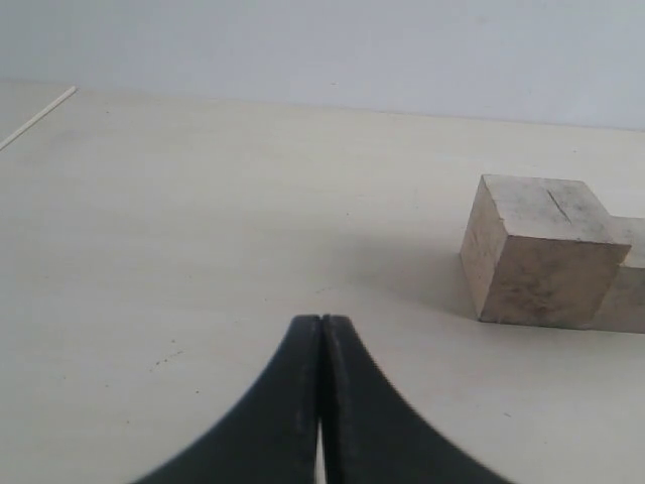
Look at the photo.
Is it the case that the point at <78, 362> is closer to the camera than the point at <199, 53>?
Answer:
yes
Depth-wise, the point at <370, 209> or the point at <288, 75>: which comes first?
Answer:
the point at <370, 209>
How far into the scene is the point at <308, 36>, counting from the camera (inches)? A rough figure will do.
Answer:
25 in
Compute the norm of the vector from the point at <78, 362> to the point at <199, 53>. Answer in inches. A rough figure will do.
Answer:
18 in
Along the viewing direction, how far away is the point at <581, 193> (inches)? A rough figure will do.
Answer:
14 in
i need the depth for the point at <371, 312>
Answer in inches. A rough figure will do.
Answer:
14 in
